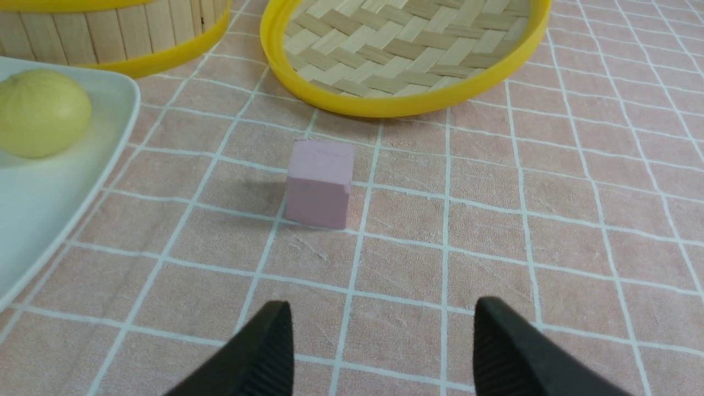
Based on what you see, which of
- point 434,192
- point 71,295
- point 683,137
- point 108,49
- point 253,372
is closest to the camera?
point 253,372

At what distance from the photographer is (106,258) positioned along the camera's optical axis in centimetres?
25.3

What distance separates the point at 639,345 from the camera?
24.9 cm

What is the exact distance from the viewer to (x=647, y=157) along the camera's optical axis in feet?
1.190

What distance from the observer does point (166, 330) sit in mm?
229

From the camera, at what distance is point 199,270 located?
0.833 feet

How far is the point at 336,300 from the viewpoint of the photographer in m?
0.249

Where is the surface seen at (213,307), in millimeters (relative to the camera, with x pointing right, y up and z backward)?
(-71, -48, -240)

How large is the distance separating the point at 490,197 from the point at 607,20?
0.332m

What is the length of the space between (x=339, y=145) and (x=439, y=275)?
91mm

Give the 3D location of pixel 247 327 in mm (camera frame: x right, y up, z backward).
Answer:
(-23, -24, -100)

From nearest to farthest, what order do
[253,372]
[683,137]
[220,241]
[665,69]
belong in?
[253,372]
[220,241]
[683,137]
[665,69]

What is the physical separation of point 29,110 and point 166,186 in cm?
7.9

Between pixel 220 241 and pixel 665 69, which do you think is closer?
pixel 220 241

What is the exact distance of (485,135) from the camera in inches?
14.23

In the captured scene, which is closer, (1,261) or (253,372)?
(253,372)

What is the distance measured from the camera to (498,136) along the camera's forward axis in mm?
362

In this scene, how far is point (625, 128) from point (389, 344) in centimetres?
27.3

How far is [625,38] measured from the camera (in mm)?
501

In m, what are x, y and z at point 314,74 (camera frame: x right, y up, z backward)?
(-0.037, 0.102, -0.383)

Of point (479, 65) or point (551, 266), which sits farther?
point (479, 65)

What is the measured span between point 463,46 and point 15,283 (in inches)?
12.48

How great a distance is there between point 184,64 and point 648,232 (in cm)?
34.5
